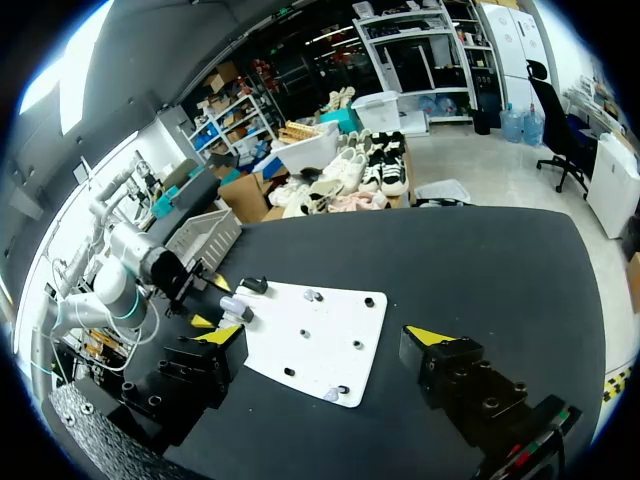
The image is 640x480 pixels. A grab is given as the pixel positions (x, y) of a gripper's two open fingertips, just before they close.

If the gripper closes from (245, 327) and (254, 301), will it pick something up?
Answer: Yes

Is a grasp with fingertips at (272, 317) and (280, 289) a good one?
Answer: No

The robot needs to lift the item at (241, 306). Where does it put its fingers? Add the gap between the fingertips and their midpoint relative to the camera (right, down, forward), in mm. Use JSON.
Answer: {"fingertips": [[235, 323], [247, 301]], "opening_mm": 46, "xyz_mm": [-146, 108, 340]}

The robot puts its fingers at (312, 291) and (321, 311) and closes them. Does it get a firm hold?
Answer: Yes

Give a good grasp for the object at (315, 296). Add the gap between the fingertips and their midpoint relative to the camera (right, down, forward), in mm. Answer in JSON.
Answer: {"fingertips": [[300, 310], [332, 287]], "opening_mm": 60, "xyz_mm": [-12, 72, 308]}

